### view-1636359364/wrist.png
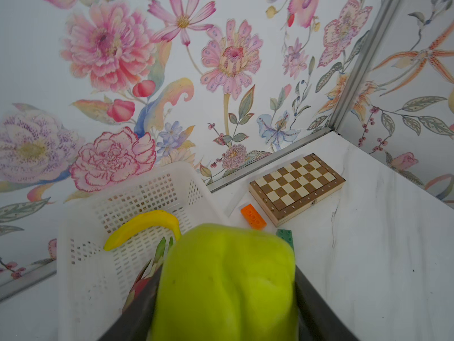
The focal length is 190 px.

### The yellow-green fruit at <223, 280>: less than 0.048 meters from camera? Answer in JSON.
{"result": false}

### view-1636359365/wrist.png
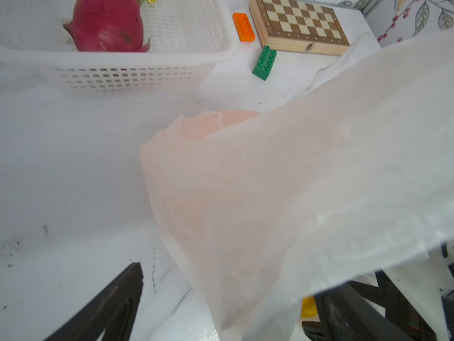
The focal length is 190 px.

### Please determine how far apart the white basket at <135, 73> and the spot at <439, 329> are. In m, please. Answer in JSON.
{"result_m": 0.363}

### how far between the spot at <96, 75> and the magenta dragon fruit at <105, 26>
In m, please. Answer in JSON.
{"result_m": 0.057}

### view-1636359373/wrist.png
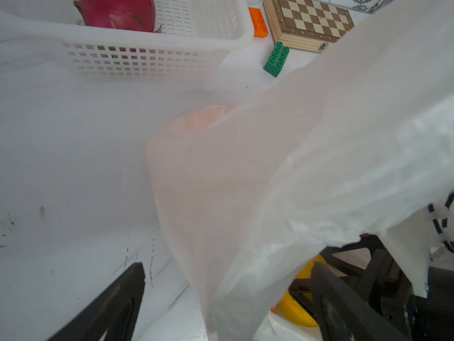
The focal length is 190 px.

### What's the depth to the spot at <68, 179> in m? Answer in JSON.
{"result_m": 0.227}

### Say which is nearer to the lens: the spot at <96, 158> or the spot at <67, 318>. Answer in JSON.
{"result": "spot at <67, 318>"}

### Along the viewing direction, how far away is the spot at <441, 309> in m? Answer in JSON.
{"result_m": 0.128}

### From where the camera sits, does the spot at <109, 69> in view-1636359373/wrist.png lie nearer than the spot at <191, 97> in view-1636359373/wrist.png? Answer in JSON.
{"result": true}

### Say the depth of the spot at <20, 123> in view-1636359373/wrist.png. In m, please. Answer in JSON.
{"result_m": 0.228}

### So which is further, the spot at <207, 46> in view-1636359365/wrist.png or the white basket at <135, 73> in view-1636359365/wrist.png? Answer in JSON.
{"result": "spot at <207, 46> in view-1636359365/wrist.png"}

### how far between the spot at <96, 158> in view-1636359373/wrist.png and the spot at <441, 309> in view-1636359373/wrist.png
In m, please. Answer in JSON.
{"result_m": 0.342}

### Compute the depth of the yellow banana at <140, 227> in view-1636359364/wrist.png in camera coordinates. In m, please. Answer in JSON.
{"result_m": 0.426}

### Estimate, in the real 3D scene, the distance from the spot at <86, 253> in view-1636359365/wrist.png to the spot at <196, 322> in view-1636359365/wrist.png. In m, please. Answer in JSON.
{"result_m": 0.154}

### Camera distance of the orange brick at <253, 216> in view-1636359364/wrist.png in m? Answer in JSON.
{"result_m": 0.470}

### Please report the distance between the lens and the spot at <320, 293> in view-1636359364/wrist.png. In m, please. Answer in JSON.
{"result_m": 0.378}

